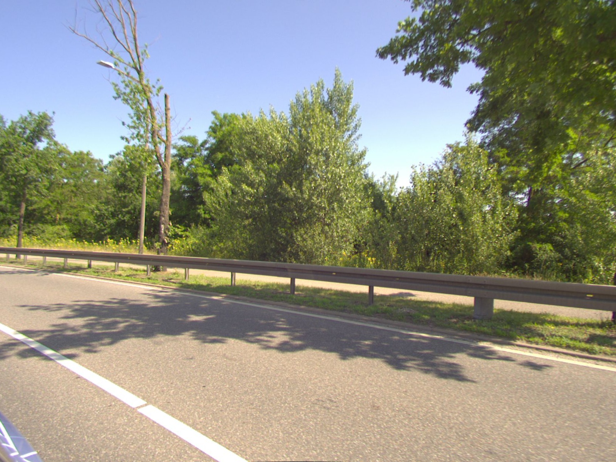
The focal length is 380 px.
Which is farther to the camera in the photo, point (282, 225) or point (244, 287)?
point (282, 225)

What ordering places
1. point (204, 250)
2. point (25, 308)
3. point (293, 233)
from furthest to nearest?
point (204, 250) > point (293, 233) > point (25, 308)

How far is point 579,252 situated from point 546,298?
10.3 m

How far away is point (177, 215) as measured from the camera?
103 ft

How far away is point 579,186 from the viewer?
469 inches

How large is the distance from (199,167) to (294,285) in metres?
19.9

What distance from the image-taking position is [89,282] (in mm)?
11541

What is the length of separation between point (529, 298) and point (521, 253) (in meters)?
10.2

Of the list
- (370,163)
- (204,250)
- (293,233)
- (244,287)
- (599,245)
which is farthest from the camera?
(204,250)

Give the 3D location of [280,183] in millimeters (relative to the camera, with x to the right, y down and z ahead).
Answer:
(-1229, -2039, 16773)

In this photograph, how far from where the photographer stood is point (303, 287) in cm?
953

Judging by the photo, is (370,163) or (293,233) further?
(370,163)

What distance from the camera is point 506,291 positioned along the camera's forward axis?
541 centimetres

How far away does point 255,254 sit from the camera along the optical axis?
15.8 m

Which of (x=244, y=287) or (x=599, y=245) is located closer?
(x=244, y=287)

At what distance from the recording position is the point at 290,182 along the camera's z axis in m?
16.4

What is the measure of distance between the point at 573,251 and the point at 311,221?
9.26 meters

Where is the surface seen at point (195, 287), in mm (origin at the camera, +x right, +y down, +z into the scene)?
(-2814, 1381, 9572)

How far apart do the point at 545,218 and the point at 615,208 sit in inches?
199

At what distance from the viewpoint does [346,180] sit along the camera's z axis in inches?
635

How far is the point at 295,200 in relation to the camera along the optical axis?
14751mm

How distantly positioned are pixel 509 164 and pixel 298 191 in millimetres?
8953

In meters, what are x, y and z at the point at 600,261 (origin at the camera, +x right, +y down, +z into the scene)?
(8.31, 0.86, 11.05)
